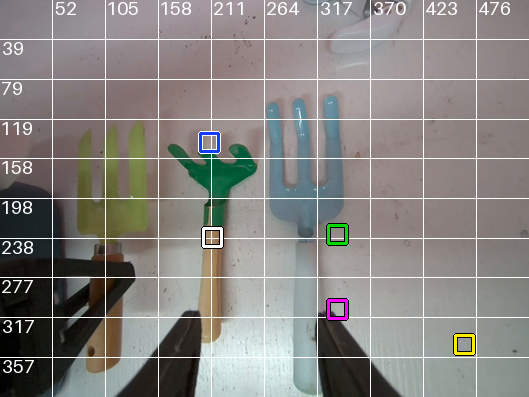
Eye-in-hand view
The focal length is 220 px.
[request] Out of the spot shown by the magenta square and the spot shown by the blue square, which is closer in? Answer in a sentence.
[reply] The nearer one is the spot shown by the magenta square.
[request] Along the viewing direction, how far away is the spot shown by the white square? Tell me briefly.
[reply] About 7.8 in.
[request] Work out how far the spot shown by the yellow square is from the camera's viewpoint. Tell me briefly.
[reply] Close to 6.5 in.
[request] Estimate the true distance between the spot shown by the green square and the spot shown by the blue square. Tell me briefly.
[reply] Best guess: 6.0 in.
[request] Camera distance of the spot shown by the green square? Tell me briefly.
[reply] Approximately 7.6 in.
